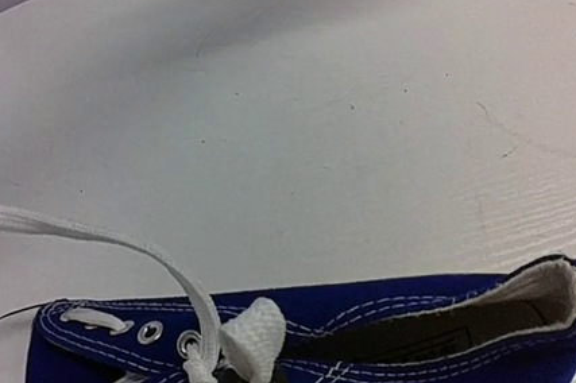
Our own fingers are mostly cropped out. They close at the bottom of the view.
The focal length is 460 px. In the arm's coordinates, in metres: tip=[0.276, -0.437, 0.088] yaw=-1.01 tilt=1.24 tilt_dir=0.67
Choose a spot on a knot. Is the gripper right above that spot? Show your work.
Knot: pixel (247, 360)
Where the gripper would land: (259, 382)
Gap right in the image ≈ 0.003 m
Gap up in the image ≈ -0.001 m
Image right, in the arm's axes = (cos(yaw), sin(yaw)) = (cos(-1.01), sin(-1.01)) = (0.532, -0.847)
Image up, in the arm's axes = (-sin(yaw), cos(yaw)) = (0.847, 0.532)
Move = gap right × image right + gap up × image up = 0.003 × (0.532, -0.847) + (-0.001) × (0.847, 0.532) = (0.001, -0.003) m
Goal = tip + move = (0.276, -0.437) + (0.001, -0.003) = (0.277, -0.440) m
Length of the move = √(0.001² + (-0.003)²) = 0.003 m
Lined up (within 0.02 m)? 0.003 < 0.02, so yes
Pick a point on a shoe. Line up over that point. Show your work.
Shoe: pixel (402, 379)
Where the gripper would land: (259, 382)
Gap right in the image ≈ 0.032 m
Gap up in the image ≈ 0.007 m
Image right, in the arm's axes = (cos(yaw), sin(yaw)) = (cos(-1.01), sin(-1.01)) = (0.532, -0.847)
Image up, in the arm's axes = (-sin(yaw), cos(yaw)) = (0.847, 0.532)
Move = gap right × image right + gap up × image up = 0.032 × (0.532, -0.847) + 0.007 × (0.847, 0.532) = (0.023, -0.023) m
Goal = tip + move = (0.276, -0.437) + (0.023, -0.023) = (0.299, -0.460) m
Length of the move = √(0.023² + (-0.023)²) = 0.033 m
Lined up already (within 0.02 m)? 0.033 ≥ 0.02, so no
